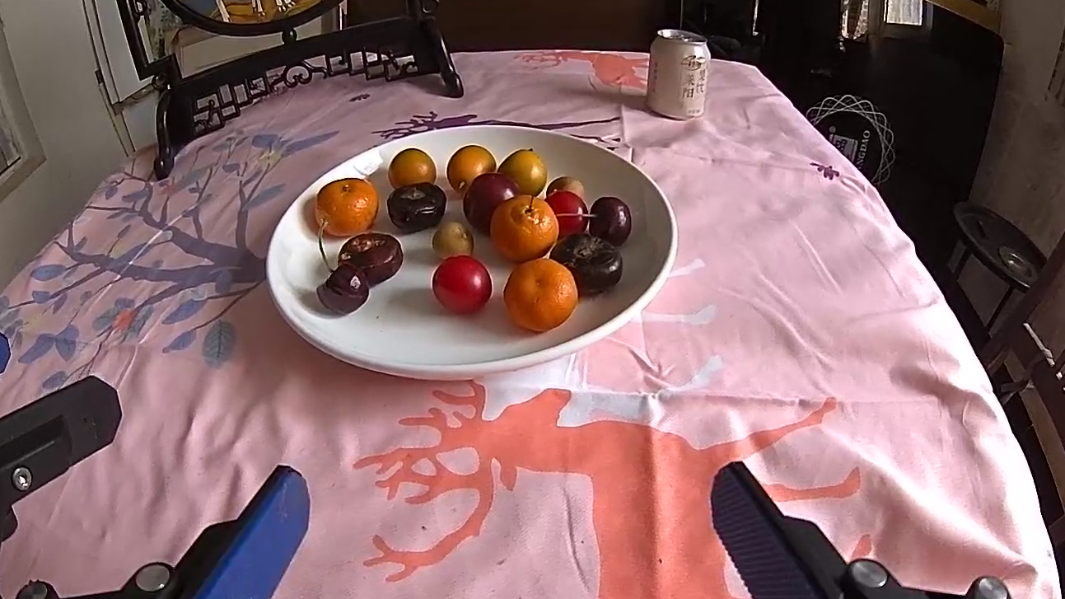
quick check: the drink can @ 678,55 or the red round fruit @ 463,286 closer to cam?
the red round fruit

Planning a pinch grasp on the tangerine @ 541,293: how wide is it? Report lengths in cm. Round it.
4 cm

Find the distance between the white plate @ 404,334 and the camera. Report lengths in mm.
274 mm

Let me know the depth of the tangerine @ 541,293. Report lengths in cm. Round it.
25 cm

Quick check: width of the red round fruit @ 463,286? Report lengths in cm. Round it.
3 cm

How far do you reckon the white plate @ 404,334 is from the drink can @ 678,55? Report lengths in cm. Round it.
39 cm

